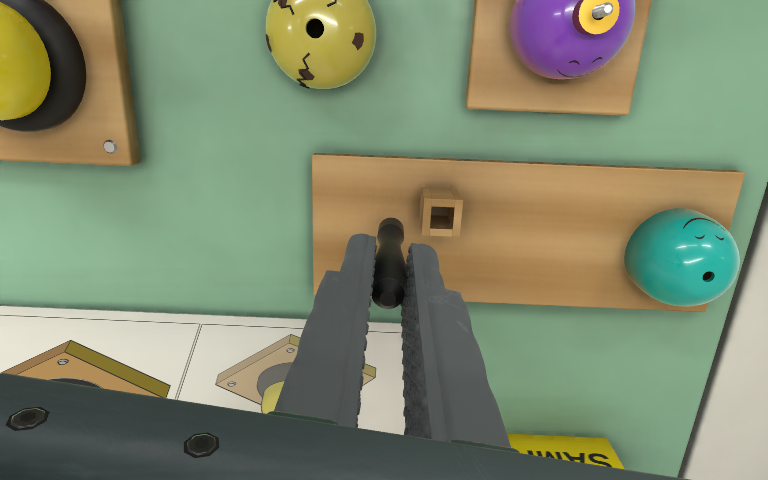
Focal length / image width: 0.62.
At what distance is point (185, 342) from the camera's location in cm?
30.3

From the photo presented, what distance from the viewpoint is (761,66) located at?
0.869ft

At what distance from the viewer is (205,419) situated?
72 millimetres

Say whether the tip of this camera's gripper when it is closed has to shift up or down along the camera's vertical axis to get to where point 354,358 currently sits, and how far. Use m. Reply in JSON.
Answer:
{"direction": "down", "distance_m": 0.017}

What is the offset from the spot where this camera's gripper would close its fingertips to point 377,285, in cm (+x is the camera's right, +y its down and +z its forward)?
(-0.5, 0.6, -3.0)

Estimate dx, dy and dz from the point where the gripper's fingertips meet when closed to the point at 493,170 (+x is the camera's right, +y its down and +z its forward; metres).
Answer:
(0.061, -0.051, 0.071)

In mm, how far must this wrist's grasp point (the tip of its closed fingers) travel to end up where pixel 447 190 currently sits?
87

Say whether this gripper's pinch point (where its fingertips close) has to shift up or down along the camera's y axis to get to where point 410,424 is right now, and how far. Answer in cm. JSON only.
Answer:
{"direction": "down", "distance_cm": 3.4}

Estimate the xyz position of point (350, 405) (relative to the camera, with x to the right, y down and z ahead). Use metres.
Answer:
(-0.007, 0.034, 0.098)

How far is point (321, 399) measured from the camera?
9.7cm

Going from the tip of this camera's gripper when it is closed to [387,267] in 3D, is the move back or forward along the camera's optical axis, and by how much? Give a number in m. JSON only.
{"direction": "back", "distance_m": 0.022}

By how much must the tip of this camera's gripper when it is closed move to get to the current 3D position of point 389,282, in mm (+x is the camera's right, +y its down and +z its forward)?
(0, 5, -31)

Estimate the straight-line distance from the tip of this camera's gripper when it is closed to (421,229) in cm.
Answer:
6.4

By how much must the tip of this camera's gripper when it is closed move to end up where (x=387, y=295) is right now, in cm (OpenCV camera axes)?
(-0.1, 0.9, -3.3)

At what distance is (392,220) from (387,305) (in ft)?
0.260

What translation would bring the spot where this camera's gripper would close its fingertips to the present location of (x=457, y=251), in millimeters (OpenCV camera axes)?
(43, -4, 87)

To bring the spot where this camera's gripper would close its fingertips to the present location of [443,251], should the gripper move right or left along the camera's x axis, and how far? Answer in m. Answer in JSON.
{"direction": "right", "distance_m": 0.034}

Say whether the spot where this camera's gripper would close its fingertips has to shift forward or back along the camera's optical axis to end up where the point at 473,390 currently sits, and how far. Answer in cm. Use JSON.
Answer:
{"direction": "back", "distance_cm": 9.9}
